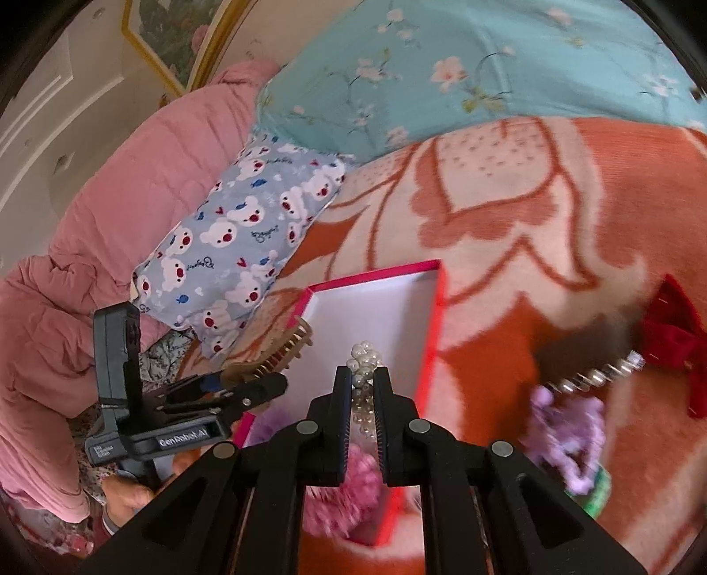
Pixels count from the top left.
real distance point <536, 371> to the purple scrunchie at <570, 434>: 2.7 in.
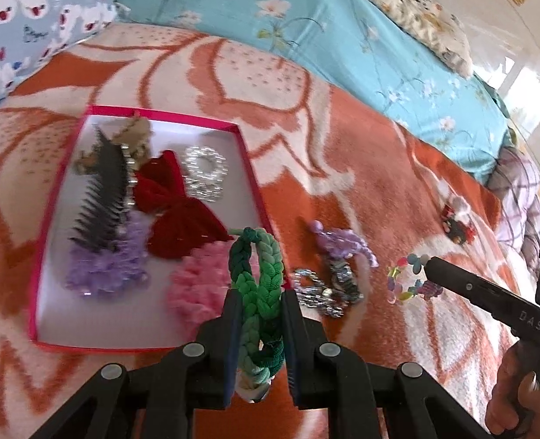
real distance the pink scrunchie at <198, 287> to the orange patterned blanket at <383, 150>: 20.4 in.
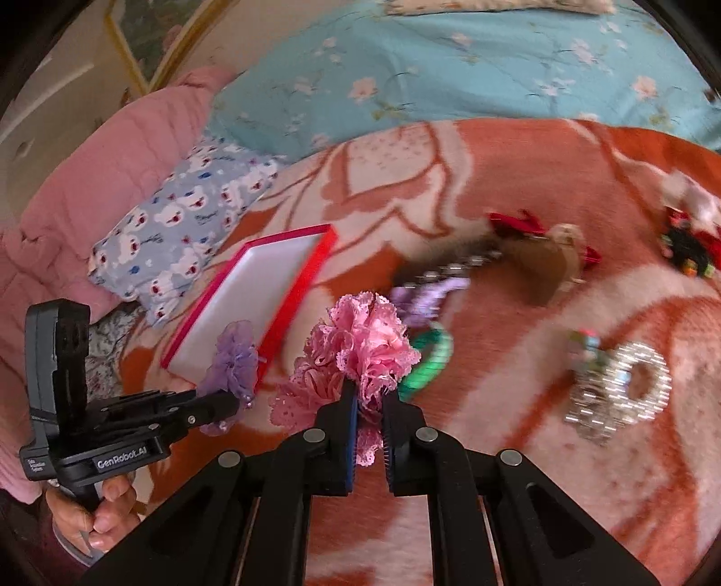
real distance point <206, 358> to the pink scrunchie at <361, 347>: 13.1 in.
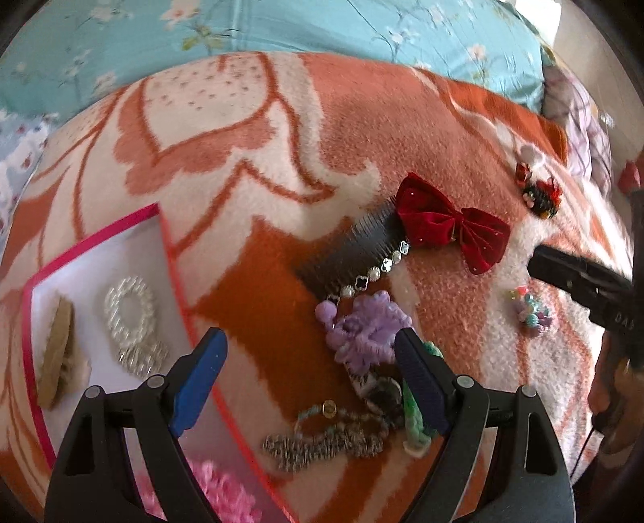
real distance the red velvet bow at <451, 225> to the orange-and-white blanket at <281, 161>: 7.6 in.
